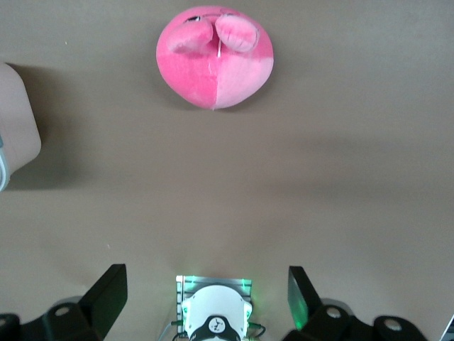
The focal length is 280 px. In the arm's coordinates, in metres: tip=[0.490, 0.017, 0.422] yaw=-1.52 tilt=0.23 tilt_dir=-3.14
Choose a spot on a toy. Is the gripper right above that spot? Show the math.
Toy: pixel (215, 58)
Going straight down, the gripper lands at: (223, 130)
Offset right in the image ≈ -0.006 m
Offset up in the image ≈ 0.130 m
Image right, in the arm's axes = (cos(yaw), sin(yaw)) = (cos(-1.52), sin(-1.52)) = (0.051, -0.999)
Image up, in the arm's axes = (-sin(yaw), cos(yaw)) = (0.999, 0.051)
Move = offset right × image right + offset up × image up = -0.006 × (0.051, -0.999) + 0.130 × (0.999, 0.051) = (0.130, 0.013) m
Target = tip + move = (0.490, 0.017) + (0.130, 0.013) = (0.620, 0.030) m
Length of the move = √(0.130² + 0.013²) = 0.131 m
Lined up (within 0.02 m)? 0.131 ≥ 0.02, so no
